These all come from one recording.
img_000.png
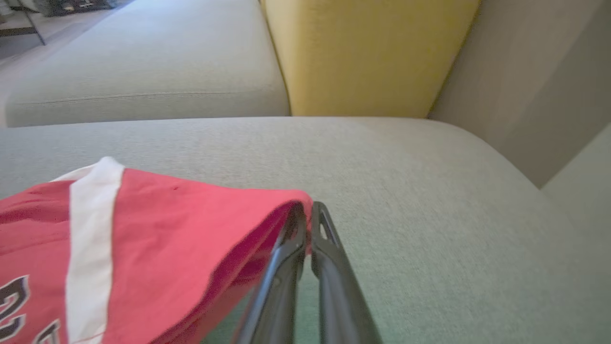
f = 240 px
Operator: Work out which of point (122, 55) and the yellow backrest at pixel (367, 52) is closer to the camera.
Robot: the yellow backrest at pixel (367, 52)
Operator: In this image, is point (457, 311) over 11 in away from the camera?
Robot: nope
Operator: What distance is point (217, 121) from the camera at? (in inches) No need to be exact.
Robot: approximately 13 in
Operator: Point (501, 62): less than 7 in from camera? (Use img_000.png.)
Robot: nope
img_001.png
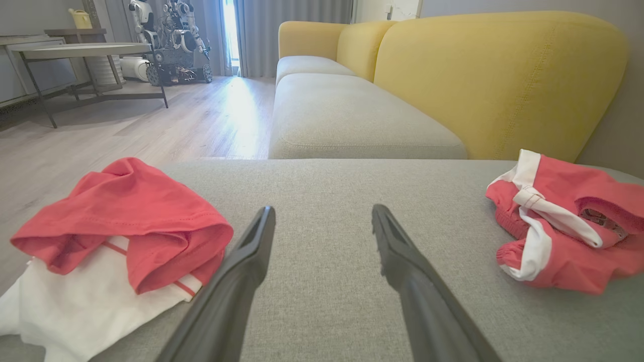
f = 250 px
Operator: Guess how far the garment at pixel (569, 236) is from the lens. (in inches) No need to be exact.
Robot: approximately 9 in
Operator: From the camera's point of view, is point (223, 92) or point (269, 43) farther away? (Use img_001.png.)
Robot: point (269, 43)
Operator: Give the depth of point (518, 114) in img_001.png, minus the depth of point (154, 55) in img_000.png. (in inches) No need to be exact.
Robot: 5 in
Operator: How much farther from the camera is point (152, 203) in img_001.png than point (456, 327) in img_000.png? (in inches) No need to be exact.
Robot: 2 in
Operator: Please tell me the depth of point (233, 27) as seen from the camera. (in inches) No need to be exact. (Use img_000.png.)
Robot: approximately 27 in
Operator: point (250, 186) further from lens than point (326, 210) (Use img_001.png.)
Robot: yep
